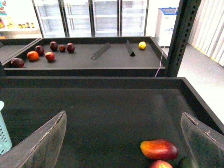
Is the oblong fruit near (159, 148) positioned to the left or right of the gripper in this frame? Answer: right
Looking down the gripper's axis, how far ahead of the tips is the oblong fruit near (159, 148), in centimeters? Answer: around 21.7 centimeters
